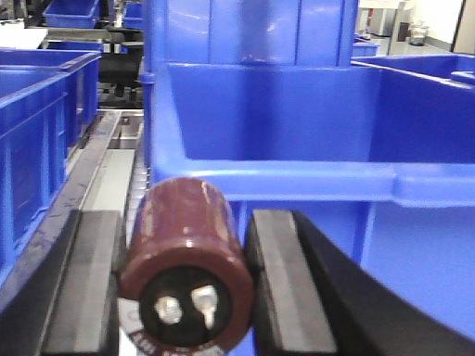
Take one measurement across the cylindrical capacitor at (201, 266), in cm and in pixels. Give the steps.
True span ≈ 2.5 cm
Edge pixels: (125, 266), (247, 266)
Span in pixels = 247 - 125 = 122 px
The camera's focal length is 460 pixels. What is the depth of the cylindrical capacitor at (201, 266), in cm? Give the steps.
Distance from the camera = focal length · true span / span in pixels = 460 · 2.5 / 122 = 9.4 cm
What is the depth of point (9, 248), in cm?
42.5
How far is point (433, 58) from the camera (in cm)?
108.6
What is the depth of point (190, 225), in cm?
9.8
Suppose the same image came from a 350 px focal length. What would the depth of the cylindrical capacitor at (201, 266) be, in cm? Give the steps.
Distance from the camera = focal length · true span / span in pixels = 350 · 2.5 / 122 = 7.2 cm
